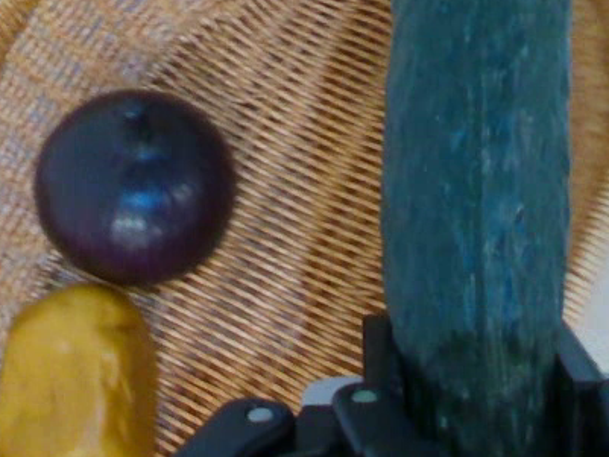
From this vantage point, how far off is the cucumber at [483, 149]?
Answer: The camera is 147 mm from the cucumber at [483, 149].
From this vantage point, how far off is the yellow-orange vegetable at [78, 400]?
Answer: The camera is 347 mm from the yellow-orange vegetable at [78, 400].
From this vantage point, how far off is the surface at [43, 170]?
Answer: The camera is 356 mm from the surface at [43, 170].
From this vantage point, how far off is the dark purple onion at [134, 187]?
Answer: The camera is 345 mm from the dark purple onion at [134, 187].
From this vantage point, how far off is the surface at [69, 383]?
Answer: The camera is 349 mm from the surface at [69, 383].
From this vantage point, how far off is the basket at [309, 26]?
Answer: The camera is 424 mm from the basket at [309, 26].
